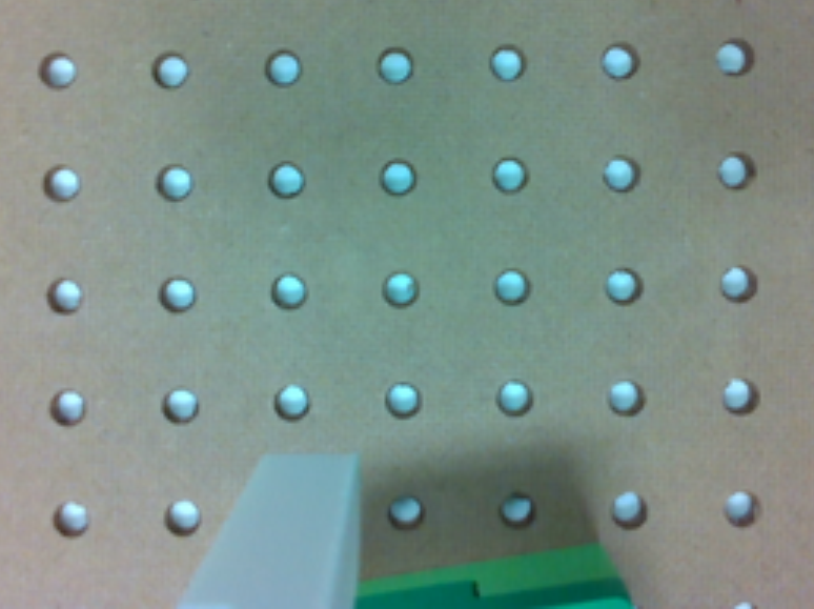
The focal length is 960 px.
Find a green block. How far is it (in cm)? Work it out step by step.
Position in the image: (503, 579)
Opposite edges: (395, 575), (616, 575)
Size in pixels = 616 - 395 = 221 px
True size ≈ 4.8 cm
Depth = focal length * true size / size in pixels = 960 * 4.8 / 221 = 20.9 cm
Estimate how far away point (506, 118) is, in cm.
21.0
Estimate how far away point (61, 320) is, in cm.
21.1
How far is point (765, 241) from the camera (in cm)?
21.0
